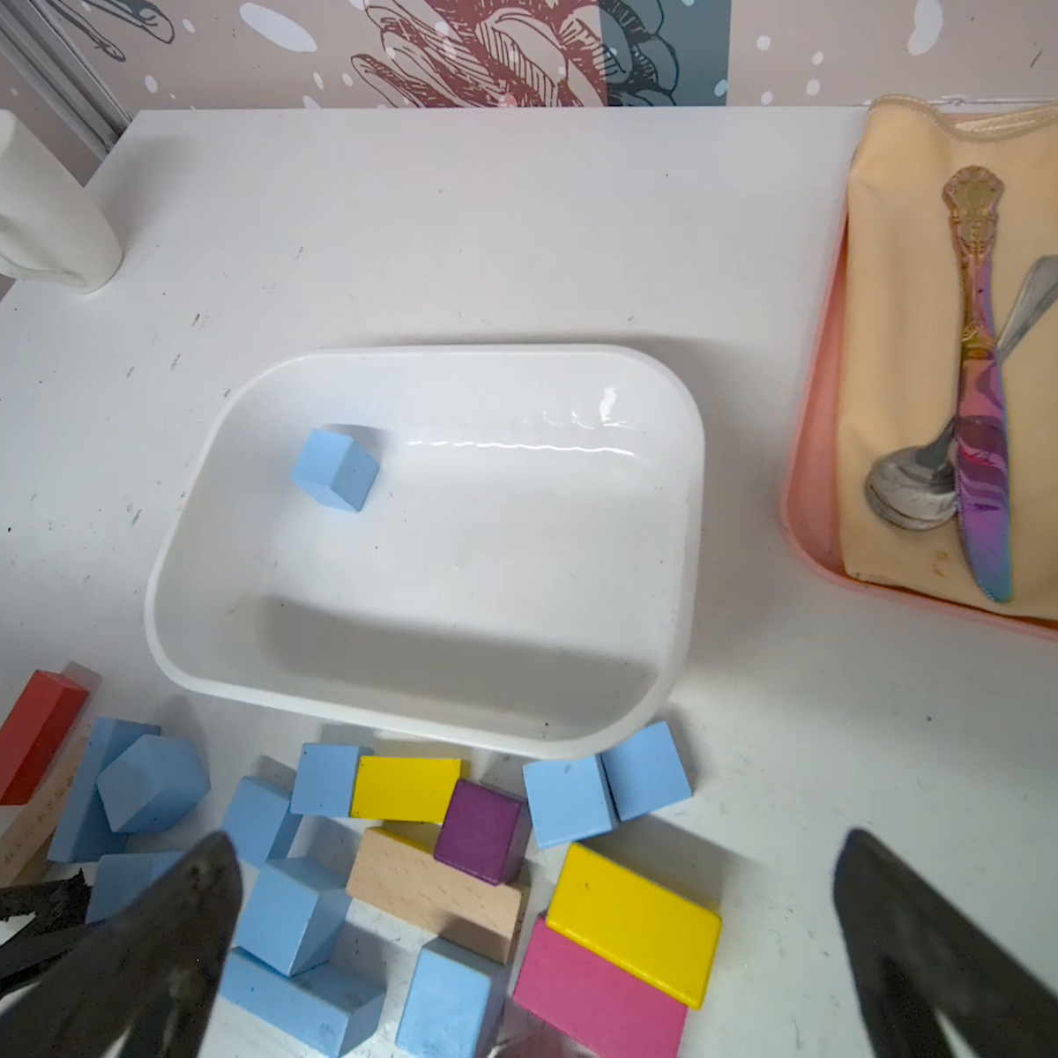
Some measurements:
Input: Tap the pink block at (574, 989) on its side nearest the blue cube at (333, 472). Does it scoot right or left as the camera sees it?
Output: right
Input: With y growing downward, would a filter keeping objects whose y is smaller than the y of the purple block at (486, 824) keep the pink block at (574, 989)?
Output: no
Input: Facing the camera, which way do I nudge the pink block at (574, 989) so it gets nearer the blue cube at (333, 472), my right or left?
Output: right
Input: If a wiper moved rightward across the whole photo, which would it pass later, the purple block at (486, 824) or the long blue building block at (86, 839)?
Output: the purple block
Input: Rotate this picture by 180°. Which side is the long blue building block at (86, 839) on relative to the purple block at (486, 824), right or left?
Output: right
